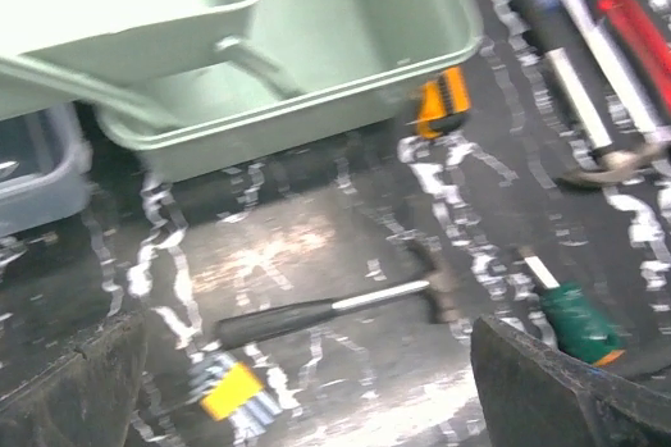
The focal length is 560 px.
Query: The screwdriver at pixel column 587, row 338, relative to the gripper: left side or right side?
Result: right
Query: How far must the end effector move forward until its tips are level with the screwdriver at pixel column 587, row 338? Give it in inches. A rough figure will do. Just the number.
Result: 5
